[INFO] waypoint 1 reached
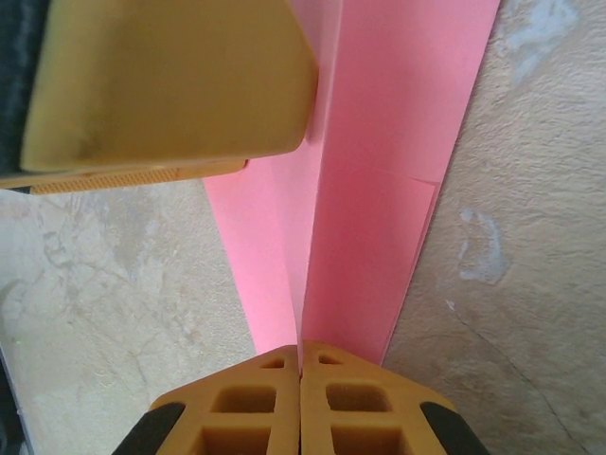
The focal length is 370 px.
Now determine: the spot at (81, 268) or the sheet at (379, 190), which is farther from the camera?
The spot at (81, 268)

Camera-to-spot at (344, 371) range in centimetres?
7.5 centimeters

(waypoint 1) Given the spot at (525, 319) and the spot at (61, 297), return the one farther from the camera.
The spot at (61, 297)

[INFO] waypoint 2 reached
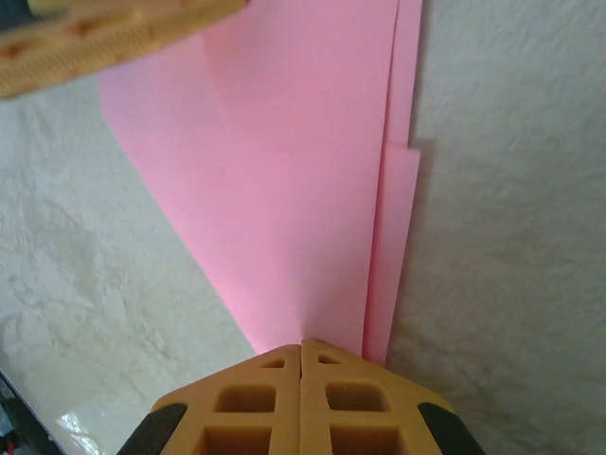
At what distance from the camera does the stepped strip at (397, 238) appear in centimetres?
7.2 centimeters

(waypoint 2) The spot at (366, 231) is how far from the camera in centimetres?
7.6 centimeters

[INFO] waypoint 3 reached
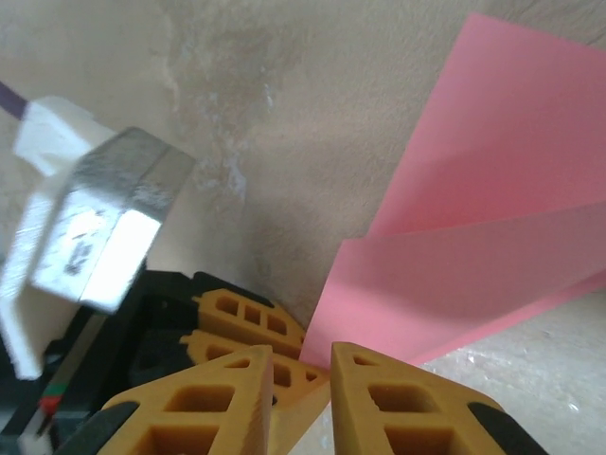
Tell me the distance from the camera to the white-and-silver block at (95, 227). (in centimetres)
9.2 centimeters

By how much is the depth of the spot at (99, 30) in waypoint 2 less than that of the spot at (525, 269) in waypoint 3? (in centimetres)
5.7 centimeters

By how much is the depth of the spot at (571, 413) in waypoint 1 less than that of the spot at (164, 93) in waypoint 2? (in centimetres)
3.7 centimeters

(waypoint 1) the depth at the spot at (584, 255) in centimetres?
6.2 centimeters

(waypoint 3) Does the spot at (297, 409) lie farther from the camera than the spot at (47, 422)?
Yes

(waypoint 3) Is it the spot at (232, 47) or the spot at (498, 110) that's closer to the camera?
The spot at (498, 110)

